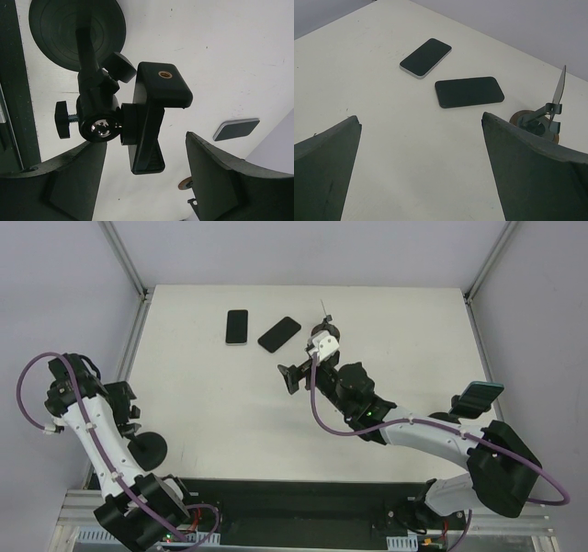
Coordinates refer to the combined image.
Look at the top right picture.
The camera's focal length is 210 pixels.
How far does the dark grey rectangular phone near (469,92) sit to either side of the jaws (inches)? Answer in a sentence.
The off-center distance of the dark grey rectangular phone near (469,92) from the gripper centerline is 4.0 inches to the right.

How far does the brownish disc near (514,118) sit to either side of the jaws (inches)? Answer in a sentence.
The off-center distance of the brownish disc near (514,118) from the gripper centerline is 7.3 inches to the right.

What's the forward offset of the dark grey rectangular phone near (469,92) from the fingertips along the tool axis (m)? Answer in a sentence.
Along the gripper's pointing direction, the dark grey rectangular phone near (469,92) lies ahead of the fingertips by 0.214 metres.

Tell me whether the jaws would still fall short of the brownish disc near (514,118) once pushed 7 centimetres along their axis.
Yes

